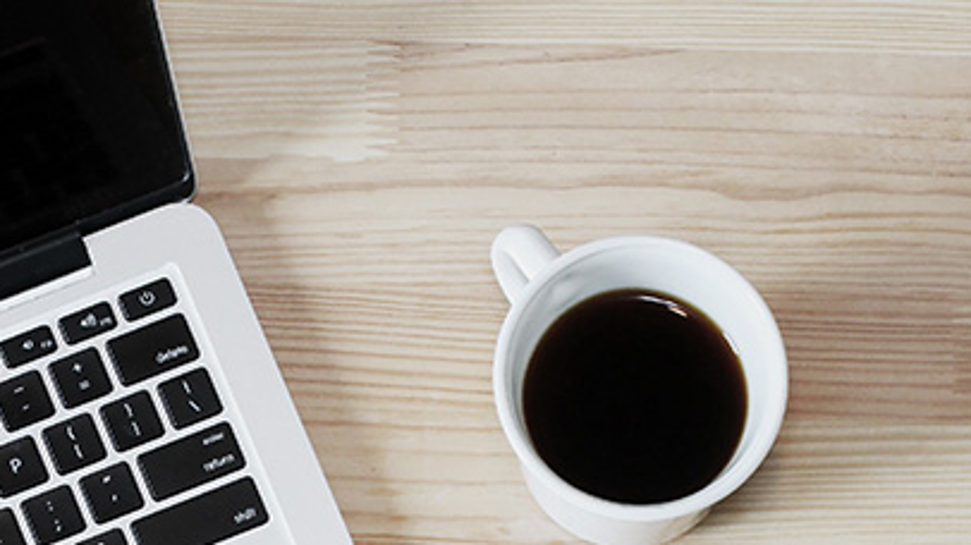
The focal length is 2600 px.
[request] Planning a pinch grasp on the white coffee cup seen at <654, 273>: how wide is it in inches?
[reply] 3 in
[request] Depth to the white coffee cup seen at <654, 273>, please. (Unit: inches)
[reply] 30 in
